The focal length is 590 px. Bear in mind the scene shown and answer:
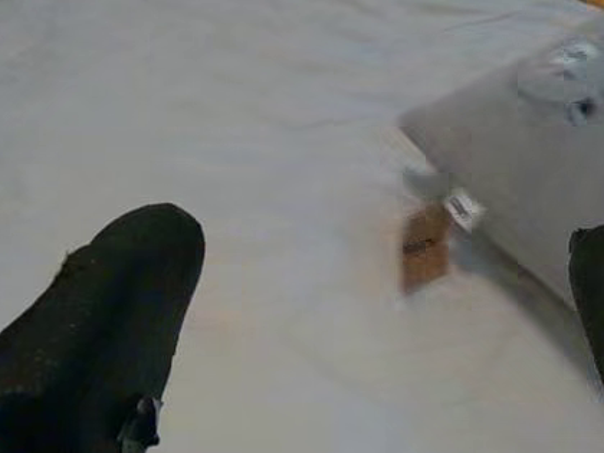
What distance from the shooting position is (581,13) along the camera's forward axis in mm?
572

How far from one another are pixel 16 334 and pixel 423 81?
0.499m

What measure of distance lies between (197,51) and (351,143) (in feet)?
0.823

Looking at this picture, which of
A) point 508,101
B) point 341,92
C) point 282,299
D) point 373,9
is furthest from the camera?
point 373,9

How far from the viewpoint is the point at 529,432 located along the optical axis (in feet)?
0.919

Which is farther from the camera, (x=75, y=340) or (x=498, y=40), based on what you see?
(x=498, y=40)

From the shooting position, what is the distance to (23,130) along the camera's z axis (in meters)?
0.558

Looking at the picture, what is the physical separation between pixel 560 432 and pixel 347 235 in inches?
6.85

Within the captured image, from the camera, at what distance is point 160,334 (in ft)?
0.283

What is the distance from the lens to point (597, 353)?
0.093 m

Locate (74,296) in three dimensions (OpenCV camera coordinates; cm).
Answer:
(-2.7, 0.8, 7.2)

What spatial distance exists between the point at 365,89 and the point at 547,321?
282 mm

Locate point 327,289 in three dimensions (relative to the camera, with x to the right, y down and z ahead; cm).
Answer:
(1.6, 3.8, 36.2)

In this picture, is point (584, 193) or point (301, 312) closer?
point (584, 193)

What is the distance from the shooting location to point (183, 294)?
98 millimetres

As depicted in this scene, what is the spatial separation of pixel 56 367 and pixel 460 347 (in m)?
0.284

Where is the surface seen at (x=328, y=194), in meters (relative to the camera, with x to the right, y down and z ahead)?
(0.020, -0.023, 0.426)

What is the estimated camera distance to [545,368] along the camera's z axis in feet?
0.989

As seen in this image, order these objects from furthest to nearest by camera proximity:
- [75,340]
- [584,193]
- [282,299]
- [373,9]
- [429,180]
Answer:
[373,9] → [429,180] → [282,299] → [584,193] → [75,340]

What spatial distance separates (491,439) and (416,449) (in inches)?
1.42

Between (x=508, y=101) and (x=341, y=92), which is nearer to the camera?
(x=508, y=101)

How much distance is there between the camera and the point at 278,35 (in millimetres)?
633

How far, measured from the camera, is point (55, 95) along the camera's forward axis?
60.0 cm
